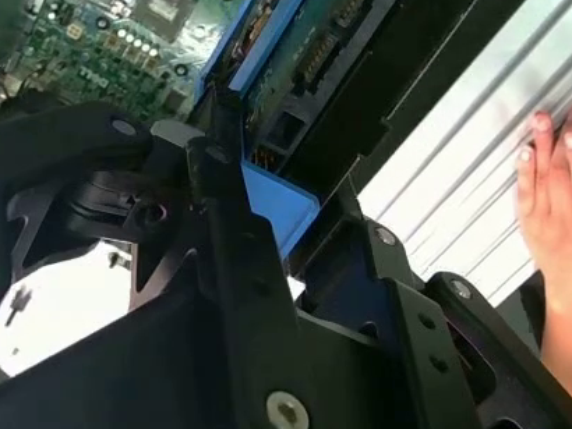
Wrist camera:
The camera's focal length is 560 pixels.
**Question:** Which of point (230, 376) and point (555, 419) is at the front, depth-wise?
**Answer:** point (230, 376)

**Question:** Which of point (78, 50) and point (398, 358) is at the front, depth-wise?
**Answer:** point (398, 358)

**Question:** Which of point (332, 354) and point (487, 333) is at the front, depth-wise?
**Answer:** point (332, 354)

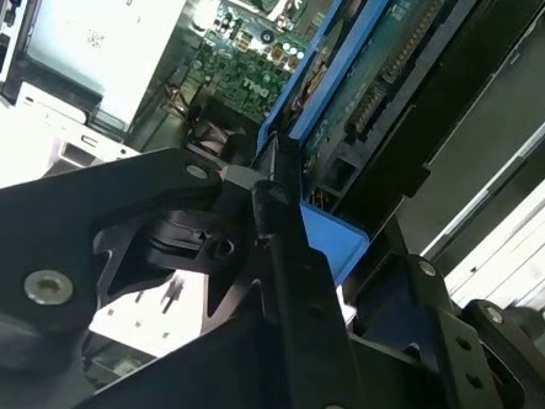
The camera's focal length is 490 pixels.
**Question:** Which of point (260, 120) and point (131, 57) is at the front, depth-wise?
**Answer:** point (131, 57)

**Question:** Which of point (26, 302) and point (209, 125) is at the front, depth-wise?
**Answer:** point (26, 302)

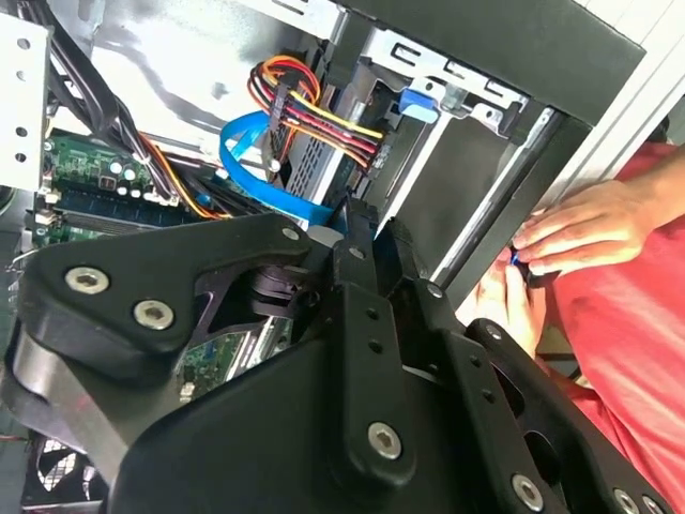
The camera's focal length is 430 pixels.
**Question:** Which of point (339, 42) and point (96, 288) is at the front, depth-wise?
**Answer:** point (96, 288)

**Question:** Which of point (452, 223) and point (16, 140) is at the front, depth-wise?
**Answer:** point (16, 140)

